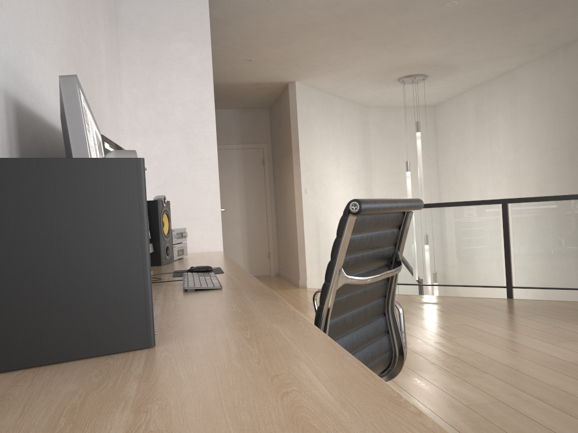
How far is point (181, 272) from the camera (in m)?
2.074
